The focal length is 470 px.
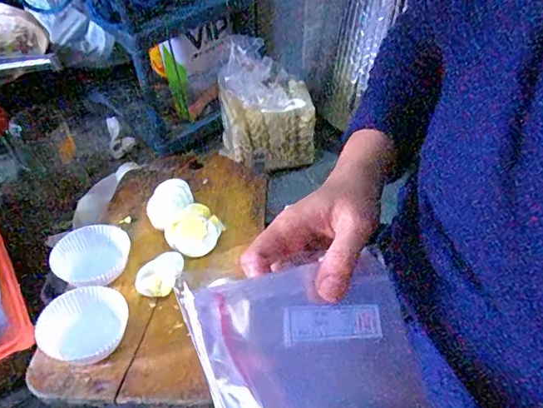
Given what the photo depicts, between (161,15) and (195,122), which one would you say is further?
(195,122)

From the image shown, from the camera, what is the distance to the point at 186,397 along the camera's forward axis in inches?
13.84

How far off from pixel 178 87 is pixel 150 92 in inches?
2.35

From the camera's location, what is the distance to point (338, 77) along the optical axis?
702 mm

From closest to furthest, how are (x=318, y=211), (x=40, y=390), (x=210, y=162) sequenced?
(x=318, y=211) → (x=40, y=390) → (x=210, y=162)

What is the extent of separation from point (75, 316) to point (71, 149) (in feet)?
1.274

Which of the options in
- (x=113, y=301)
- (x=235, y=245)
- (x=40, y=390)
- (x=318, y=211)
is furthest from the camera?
(x=235, y=245)

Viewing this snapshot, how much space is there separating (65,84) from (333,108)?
399mm

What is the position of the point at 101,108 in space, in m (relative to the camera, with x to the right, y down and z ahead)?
(-0.262, -0.146, 0.721)

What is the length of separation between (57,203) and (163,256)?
30.8cm

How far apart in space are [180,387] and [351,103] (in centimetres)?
47.2

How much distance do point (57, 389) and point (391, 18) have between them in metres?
0.549

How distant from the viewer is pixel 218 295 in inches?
10.50

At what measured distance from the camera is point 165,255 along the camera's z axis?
1.476 ft

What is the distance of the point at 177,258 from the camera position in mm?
449

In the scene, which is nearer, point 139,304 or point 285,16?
point 139,304

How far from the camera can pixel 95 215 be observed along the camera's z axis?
669mm

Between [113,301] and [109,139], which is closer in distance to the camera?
[113,301]

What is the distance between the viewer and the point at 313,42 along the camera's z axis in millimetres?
735

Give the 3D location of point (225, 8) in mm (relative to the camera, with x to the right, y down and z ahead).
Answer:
(-66, -280, 678)

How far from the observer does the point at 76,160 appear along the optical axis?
70.5 centimetres

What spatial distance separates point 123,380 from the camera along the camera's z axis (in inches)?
14.17

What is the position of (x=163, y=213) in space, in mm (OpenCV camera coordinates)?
(-111, 10, 482)
